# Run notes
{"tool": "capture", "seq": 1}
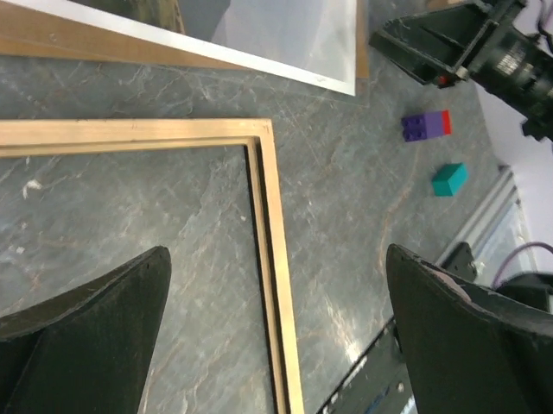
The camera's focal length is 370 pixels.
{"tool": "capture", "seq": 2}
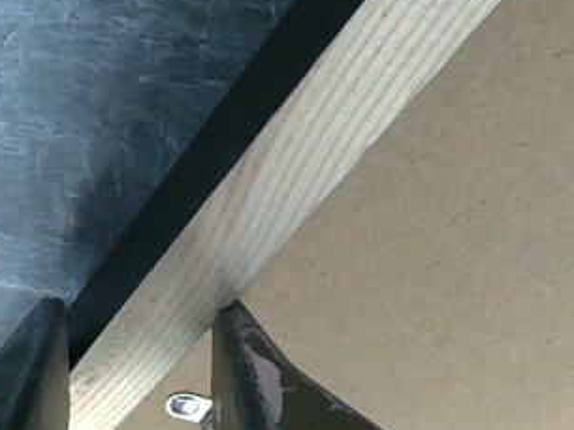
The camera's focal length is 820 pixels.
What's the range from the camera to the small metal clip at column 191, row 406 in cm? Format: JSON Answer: {"result_cm": 17.5}
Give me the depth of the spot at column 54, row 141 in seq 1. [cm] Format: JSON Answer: {"result_cm": 22.8}
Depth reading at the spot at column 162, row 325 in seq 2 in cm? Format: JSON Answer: {"result_cm": 13.7}
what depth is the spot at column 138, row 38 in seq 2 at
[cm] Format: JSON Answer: {"result_cm": 12.5}
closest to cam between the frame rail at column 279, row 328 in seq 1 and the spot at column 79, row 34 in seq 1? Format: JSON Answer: {"result": "spot at column 79, row 34 in seq 1"}
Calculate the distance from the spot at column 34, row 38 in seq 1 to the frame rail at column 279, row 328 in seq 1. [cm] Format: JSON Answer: {"result_cm": 28.7}
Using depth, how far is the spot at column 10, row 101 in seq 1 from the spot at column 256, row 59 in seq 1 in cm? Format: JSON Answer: {"result_cm": 18.9}
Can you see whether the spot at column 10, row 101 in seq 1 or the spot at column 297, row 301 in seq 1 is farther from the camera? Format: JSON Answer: {"result": "spot at column 297, row 301 in seq 1"}
